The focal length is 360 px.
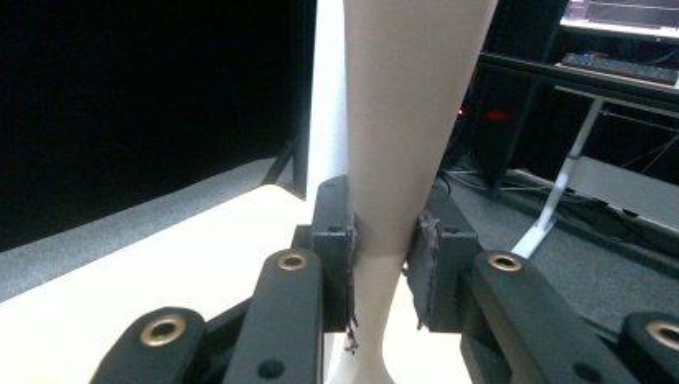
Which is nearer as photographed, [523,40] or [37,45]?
[37,45]

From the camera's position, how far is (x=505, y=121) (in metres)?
1.669

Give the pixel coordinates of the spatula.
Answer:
(406, 117)

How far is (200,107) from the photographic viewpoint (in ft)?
3.932

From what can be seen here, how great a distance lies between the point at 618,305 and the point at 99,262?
5.069 ft

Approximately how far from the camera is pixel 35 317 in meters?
0.411

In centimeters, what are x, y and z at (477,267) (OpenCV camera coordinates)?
(2.7, 1.5, 6.9)

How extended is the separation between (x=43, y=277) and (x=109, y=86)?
2.319 ft

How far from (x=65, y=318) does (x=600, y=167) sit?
161.7 centimetres

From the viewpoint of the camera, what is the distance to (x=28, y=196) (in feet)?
3.201

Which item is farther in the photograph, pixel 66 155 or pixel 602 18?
pixel 602 18

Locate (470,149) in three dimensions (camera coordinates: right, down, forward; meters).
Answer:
(0.770, -0.252, 2.095)

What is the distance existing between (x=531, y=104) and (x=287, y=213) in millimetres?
1295

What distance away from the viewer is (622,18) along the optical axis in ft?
3.664

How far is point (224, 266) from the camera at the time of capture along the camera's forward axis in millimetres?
496

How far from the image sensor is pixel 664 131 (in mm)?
1367

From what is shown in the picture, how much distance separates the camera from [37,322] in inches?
16.00

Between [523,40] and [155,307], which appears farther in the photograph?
[523,40]
